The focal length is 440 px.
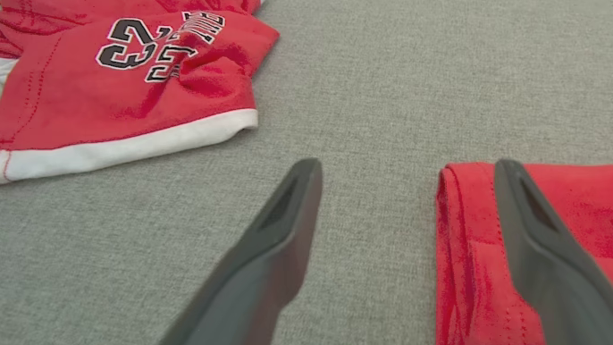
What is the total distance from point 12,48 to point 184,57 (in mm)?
96

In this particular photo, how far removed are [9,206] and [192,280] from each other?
0.099m

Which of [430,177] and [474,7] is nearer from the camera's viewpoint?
[430,177]

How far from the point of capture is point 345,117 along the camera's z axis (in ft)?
0.742

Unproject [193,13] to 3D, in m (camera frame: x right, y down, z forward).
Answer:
(-0.065, -0.093, 0.265)

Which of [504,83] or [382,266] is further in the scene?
[504,83]

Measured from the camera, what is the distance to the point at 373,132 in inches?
8.51

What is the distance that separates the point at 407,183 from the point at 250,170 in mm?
73

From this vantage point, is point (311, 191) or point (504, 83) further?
point (504, 83)

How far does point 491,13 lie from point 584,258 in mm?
273

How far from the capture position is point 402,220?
0.592 feet

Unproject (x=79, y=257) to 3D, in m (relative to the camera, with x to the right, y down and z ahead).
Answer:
(-0.089, 0.034, 0.194)

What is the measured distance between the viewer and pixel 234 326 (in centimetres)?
7.1

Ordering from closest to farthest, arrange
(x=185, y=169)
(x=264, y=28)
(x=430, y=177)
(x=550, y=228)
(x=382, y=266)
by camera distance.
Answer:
(x=550, y=228) → (x=382, y=266) → (x=430, y=177) → (x=185, y=169) → (x=264, y=28)

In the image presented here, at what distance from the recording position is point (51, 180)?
225mm

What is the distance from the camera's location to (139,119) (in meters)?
0.230

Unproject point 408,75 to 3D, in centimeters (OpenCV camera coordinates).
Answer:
(5.9, -5.7, 24.5)

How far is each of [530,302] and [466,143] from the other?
13.6 cm

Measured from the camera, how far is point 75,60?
248 millimetres

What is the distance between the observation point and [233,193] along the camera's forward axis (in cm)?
20.3

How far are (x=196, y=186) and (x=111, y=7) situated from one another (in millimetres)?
140

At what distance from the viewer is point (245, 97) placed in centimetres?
22.2

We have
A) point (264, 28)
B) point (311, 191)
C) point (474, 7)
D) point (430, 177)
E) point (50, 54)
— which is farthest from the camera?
point (474, 7)
